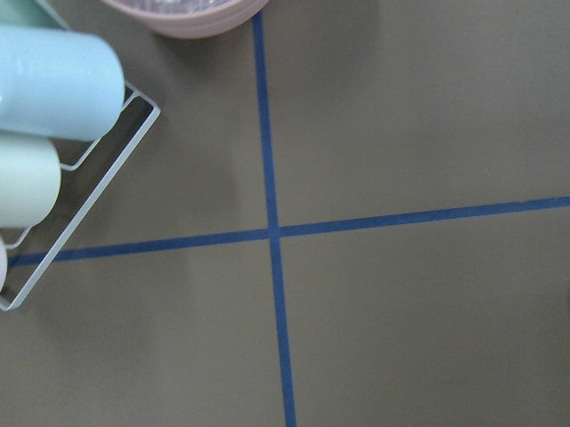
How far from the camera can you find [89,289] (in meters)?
0.383

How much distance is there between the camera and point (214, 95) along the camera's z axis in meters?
0.395

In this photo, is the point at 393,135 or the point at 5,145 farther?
the point at 393,135

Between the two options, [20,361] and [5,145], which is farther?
[20,361]

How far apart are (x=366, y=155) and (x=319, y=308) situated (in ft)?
0.492

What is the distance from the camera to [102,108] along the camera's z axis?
0.957 ft

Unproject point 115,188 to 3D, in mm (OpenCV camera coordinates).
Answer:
(-160, -26, 389)

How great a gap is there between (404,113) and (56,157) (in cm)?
30.0

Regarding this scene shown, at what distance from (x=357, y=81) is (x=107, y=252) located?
0.286 meters

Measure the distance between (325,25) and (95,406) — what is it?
1.368 ft

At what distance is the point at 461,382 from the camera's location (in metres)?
0.378

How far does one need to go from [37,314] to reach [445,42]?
0.463 metres

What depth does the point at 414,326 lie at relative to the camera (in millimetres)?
381

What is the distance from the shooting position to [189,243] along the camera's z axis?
1.267 ft

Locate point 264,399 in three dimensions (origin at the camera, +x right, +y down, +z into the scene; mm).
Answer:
(-19, 168, 377)

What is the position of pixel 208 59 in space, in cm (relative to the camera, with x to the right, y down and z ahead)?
(-7.3, -15.0, 39.7)

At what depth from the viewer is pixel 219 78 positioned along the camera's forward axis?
1.299 ft

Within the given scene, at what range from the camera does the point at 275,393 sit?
37.8cm

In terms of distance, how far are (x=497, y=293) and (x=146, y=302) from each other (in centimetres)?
32.5

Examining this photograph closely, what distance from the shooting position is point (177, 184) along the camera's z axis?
1.279ft
